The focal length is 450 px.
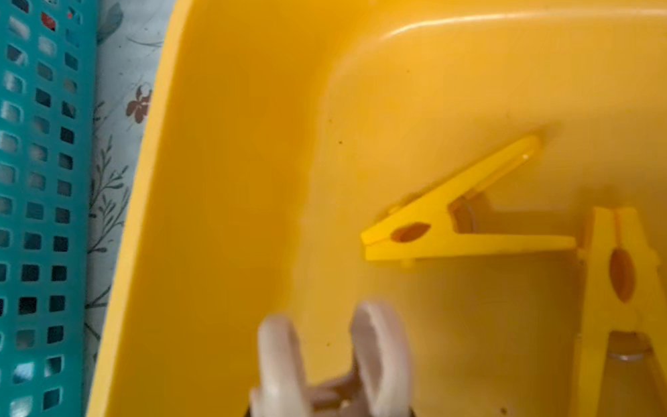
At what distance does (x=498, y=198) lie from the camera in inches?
5.27

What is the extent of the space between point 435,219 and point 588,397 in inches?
2.14

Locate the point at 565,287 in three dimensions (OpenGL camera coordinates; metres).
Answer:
(0.064, -0.020, -0.126)

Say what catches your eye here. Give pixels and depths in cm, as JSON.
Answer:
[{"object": "yellow tray", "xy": [250, 125], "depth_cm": 13.0}, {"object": "beige clothespin", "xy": [330, 403], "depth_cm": 7.9}]

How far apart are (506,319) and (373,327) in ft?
0.232

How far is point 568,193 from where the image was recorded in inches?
5.00

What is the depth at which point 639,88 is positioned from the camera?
122 mm

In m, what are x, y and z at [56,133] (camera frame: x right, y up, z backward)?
(-0.112, 0.029, -0.179)

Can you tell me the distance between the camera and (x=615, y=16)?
124 mm

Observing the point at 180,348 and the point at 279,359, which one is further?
the point at 180,348

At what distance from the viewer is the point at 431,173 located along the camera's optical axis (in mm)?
142

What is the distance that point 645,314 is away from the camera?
110 millimetres

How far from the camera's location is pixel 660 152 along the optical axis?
4.69 inches

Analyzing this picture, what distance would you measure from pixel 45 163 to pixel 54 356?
6.9 centimetres

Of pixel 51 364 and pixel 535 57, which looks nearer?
pixel 535 57

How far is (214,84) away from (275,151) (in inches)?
1.25

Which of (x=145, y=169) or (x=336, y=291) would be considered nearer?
(x=145, y=169)

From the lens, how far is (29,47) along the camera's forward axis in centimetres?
16.6
